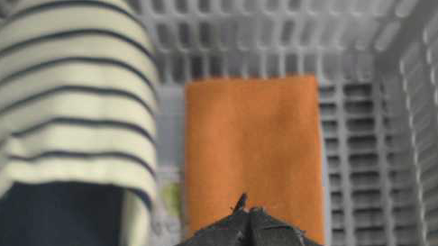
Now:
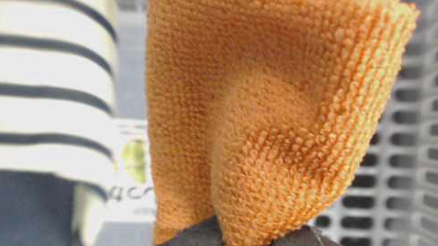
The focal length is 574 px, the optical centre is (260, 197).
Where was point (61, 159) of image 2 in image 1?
[115, 173]
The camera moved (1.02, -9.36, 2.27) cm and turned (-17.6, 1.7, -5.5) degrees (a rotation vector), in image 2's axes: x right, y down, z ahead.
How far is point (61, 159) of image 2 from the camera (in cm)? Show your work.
Match in image 1: (115, 173)
Lens distortion: small
With the camera's turn undone = (115, 173) rotated by (17.6, -1.7, 5.5) degrees = (98, -29)
Disparity in y = -29 - 159 = -188 px
Pixels from centre = -29 - 197 = -226 px
Depth = (focal length * move down - pixels from centre * move ahead) / disparity = (574 * (-9.36) - (-226) * 2.27) / (-188) = (-5372.64 - (-513.02)) / (-188) = -4859.62 / (-188) = 25.8 cm
